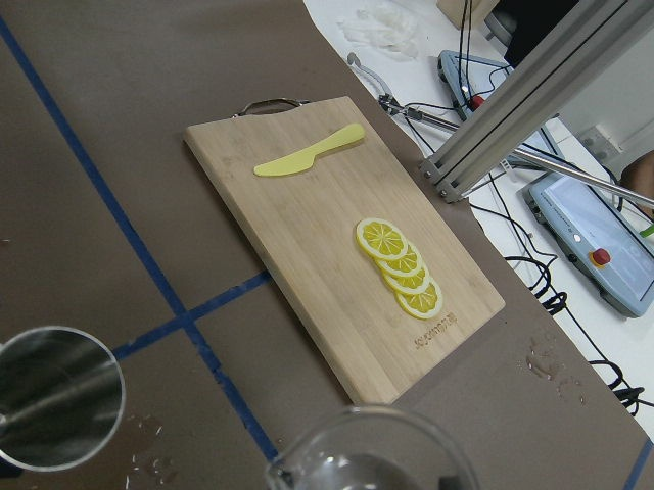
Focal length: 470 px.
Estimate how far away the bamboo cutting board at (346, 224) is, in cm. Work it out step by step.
Real size: about 32.1 cm
Edges: (274, 114), (436, 363)
Size in pixels = sqrt((436 - 274)^2 + (363 - 114)^2) = 297 px
Distance = focal length * real size / size in pixels = 470 * 32.1 / 297 = 50.8 cm
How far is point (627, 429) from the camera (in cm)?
55.8
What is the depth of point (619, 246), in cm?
91.3
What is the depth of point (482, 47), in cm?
117.3
